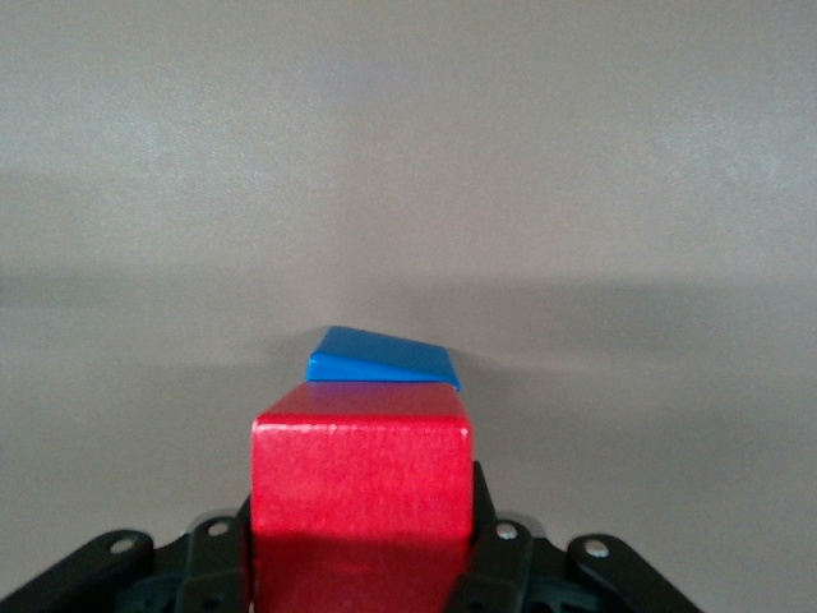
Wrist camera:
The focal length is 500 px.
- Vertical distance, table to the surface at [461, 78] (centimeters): 0.0
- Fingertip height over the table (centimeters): 5.2
